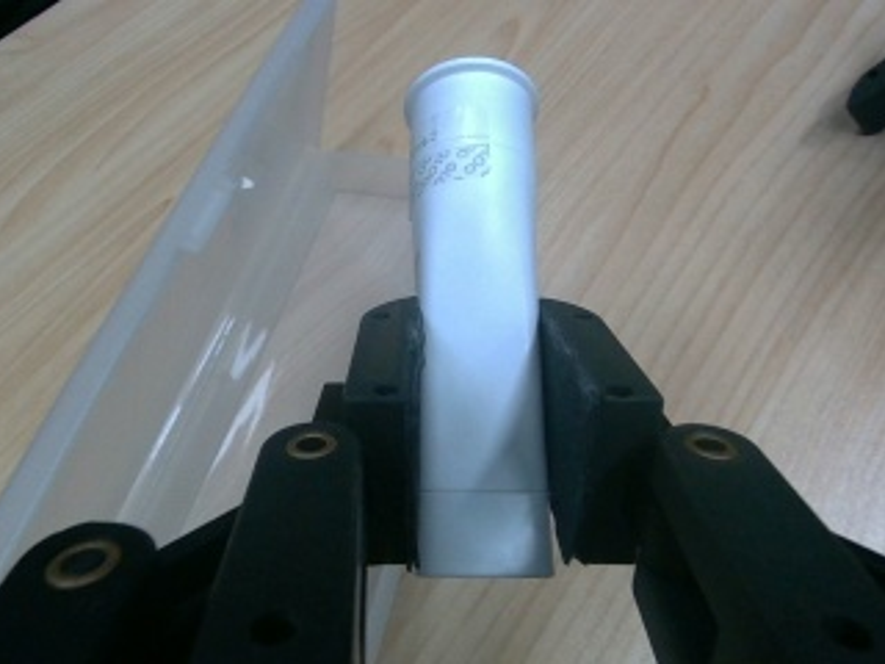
**Estimate the tube at [477, 291]'s real width, not how big it looks in the image. (Unit: millimetres)**
18 mm

**What would a ruler say the tube at [477, 291] is, lengthwise, in millimetres?**
87 mm

